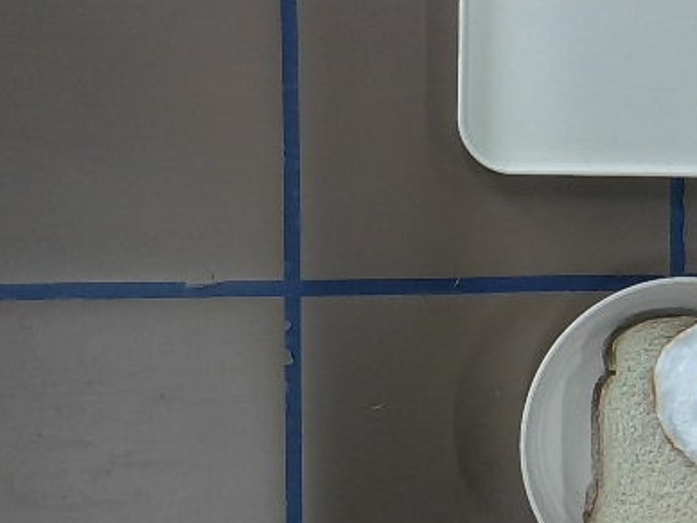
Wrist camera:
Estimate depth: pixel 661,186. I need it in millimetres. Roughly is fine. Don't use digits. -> Five hundred twenty-two millimetres
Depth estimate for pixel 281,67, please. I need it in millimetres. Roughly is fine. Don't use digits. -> Five hundred six millimetres
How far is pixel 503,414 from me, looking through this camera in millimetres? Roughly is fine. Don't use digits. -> Five hundred fifteen millimetres
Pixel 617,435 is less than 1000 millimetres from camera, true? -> Yes
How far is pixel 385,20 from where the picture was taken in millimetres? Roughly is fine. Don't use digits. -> Five hundred ten millimetres
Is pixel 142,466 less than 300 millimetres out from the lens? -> No
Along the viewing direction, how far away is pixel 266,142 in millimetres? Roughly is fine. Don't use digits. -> Five hundred five millimetres
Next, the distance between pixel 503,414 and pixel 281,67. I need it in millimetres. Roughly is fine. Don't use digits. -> Two hundred fifty-two millimetres
